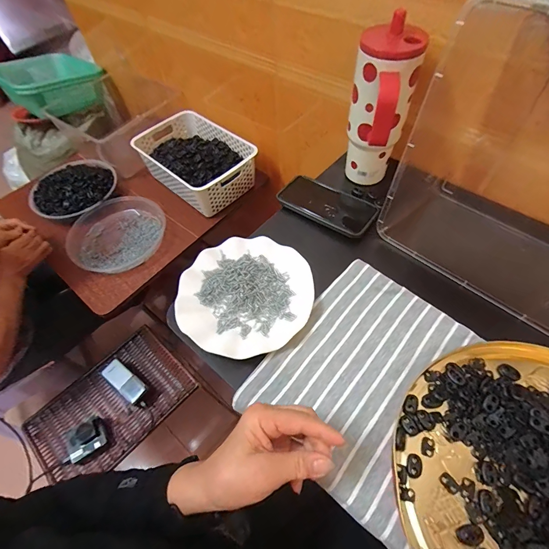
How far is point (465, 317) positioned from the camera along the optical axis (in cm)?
50.0

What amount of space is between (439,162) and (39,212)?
0.98 m

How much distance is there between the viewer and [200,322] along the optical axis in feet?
1.39

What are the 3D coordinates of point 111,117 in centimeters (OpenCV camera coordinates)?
(-68.0, -65.4, 132.9)

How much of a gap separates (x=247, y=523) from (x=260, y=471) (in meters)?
0.10

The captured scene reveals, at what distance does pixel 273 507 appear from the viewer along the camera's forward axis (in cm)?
33.4

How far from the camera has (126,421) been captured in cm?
78.7

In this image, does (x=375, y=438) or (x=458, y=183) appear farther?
(x=458, y=183)

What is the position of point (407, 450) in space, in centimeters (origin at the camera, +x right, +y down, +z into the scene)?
(14.0, 18.6, 33.7)

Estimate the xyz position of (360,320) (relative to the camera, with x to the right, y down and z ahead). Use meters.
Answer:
(0.115, 0.062, 0.428)

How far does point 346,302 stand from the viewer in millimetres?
443

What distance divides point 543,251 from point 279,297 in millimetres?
408

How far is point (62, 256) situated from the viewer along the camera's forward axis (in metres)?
0.81

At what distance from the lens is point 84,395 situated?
2.716ft

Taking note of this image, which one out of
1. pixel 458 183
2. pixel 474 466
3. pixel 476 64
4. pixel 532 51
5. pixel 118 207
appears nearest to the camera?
pixel 474 466

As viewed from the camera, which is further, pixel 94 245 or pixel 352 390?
pixel 94 245

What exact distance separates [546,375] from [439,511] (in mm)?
201

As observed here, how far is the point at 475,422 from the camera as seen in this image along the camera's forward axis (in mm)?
342

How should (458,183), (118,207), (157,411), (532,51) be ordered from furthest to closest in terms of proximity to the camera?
(118,207), (157,411), (458,183), (532,51)

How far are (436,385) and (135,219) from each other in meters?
0.81

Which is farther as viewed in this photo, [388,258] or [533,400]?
[388,258]

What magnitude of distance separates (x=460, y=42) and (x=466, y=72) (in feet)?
0.14

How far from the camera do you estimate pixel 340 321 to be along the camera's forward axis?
427 mm
